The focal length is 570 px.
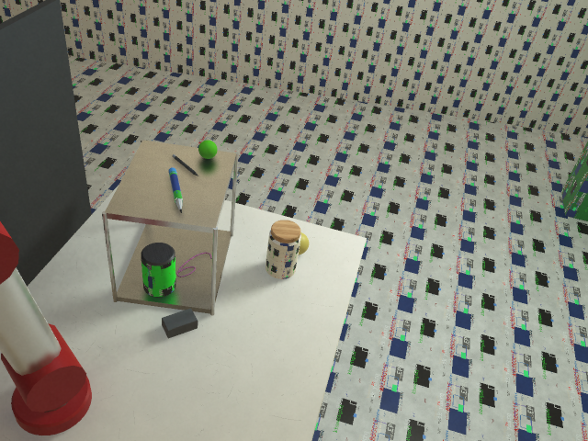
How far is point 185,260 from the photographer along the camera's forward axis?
1.402 metres

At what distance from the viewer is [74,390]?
102.0cm

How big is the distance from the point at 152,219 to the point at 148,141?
0.915 feet

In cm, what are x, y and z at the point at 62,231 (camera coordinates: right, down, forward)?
(-68.5, 3.1, 167.9)

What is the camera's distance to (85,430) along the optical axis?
105.9cm

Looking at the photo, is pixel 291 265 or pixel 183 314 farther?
pixel 291 265

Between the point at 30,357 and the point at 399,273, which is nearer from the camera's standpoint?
the point at 30,357

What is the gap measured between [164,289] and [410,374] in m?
1.330

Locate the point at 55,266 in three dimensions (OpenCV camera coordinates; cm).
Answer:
(-56.9, 11.1, 135.6)

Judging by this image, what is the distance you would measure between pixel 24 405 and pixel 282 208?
203.2 centimetres

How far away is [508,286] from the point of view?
2.736 meters

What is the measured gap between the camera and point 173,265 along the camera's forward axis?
1.265 meters

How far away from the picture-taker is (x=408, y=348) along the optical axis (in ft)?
7.800

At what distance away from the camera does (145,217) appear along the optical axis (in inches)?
44.65

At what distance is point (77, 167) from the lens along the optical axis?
5.483 feet

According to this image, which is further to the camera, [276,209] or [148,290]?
[276,209]

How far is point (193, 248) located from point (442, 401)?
4.234ft

